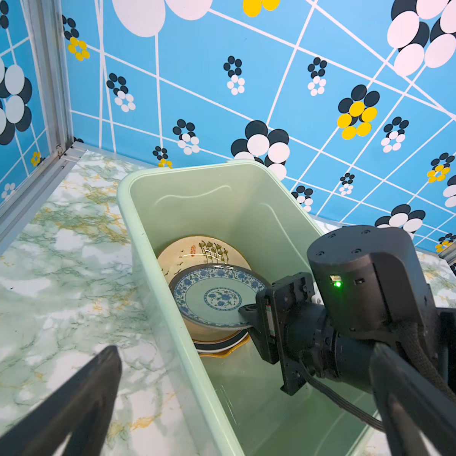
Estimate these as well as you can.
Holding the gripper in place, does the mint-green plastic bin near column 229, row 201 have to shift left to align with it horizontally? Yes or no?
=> No
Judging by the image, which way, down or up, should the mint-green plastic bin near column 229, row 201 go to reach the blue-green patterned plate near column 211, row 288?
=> Down
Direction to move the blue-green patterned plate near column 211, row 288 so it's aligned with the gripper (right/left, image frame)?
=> Right
